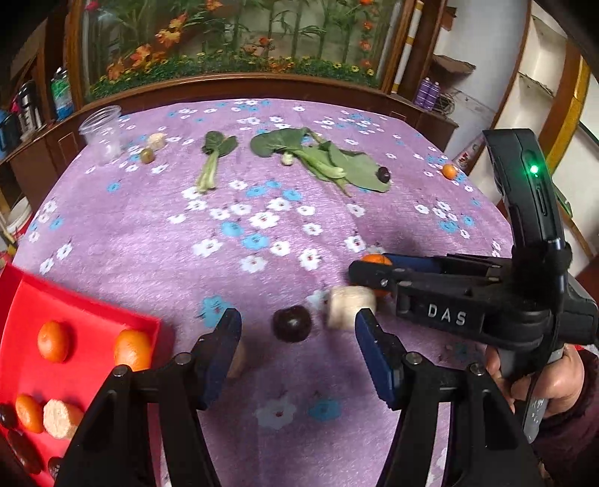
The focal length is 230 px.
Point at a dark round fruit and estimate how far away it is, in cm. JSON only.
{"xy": [292, 323], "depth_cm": 14.6}
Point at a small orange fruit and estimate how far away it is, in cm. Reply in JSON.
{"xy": [131, 345], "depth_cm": 10.1}
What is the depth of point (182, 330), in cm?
14.7
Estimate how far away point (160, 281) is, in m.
0.166
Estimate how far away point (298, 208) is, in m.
0.245
